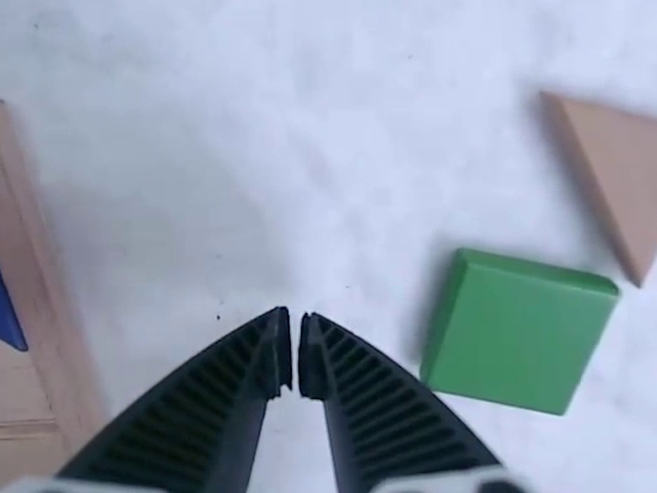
(1) Are the camera and the green square at pixel (517, 329) more than 5.3 centimetres apart? Write 1 for yes and 0 for no.
Solution: 1
(2) Kindly provide the distance between the tan triangle at pixel (631, 173) and the green square at pixel (517, 329). I need it in centimeters. Just the number.
Solution: 4
(3) How far back from the lens is the tan triangle at pixel (631, 173) (centimeters)? Just the number.
Solution: 12
(4) Camera distance of the spot at pixel (625, 424) (centimeters)? Just the number.
Solution: 15
(5) how far is it the spot at pixel (439, 465) to the spot at pixel (444, 337)
I need it in centimeters. Just the number.
Solution: 5
(6) Which of the spot at pixel (439, 465) or the spot at pixel (528, 227) is the shorter distance from the camera?
Solution: spot at pixel (439, 465)
(7) distance the spot at pixel (630, 236) and the spot at pixel (653, 330)
I need it in centimeters. Just the number.
Solution: 3
(8) please estimate depth for the spot at pixel (444, 337)
I need it in centimeters. Just the number.
Solution: 13
